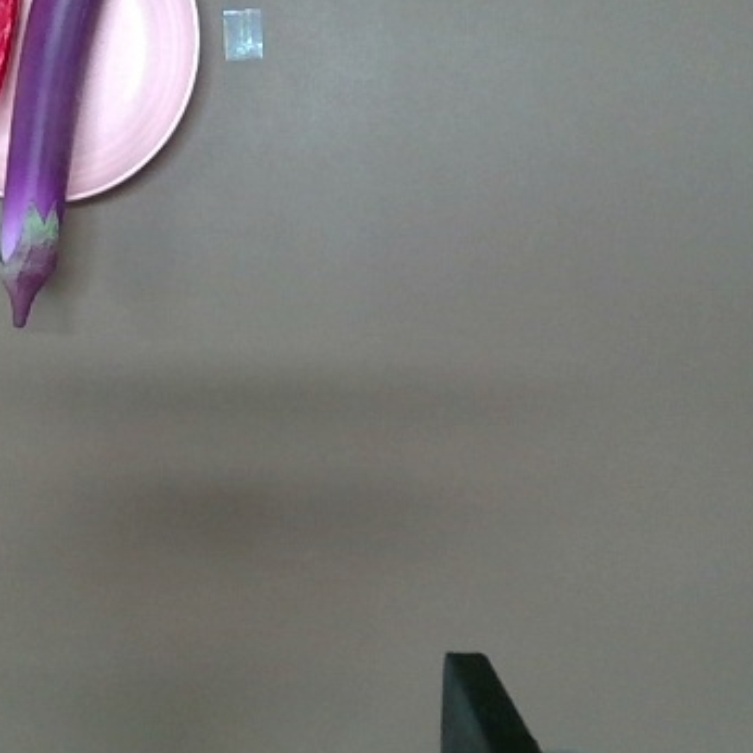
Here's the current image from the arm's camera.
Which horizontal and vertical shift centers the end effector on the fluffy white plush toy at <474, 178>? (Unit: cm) Fluffy white plush toy not visible.
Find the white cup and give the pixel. Not in frame.
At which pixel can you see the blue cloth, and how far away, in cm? Not found.
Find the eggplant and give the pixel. <50, 94>
